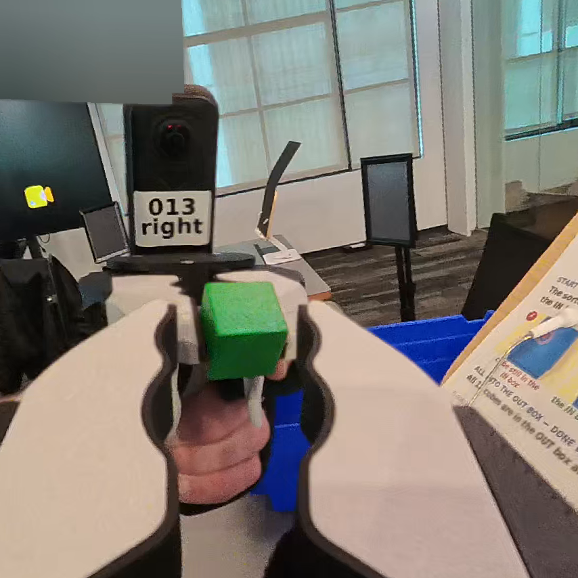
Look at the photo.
Q: In this photo, does point (x=7, y=363) lie less than 110 cm from the point the shot was taken from?
A: No.
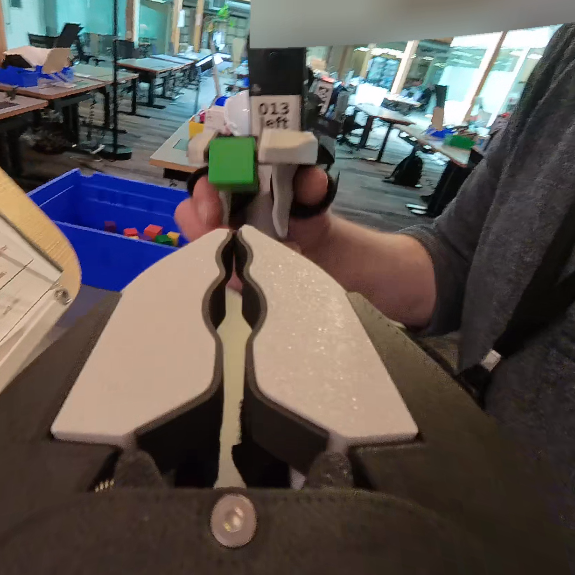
Q: In this photo, does point (x=38, y=83) lie less than 170 cm from the point the shot was taken from?
A: No.
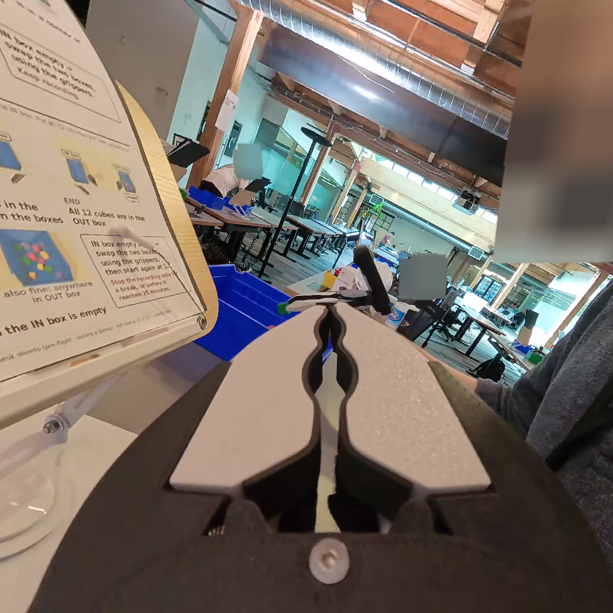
Q: In this photo, does point (x=75, y=154) lie less than 55 cm from the point the shot was taken from?
A: Yes.
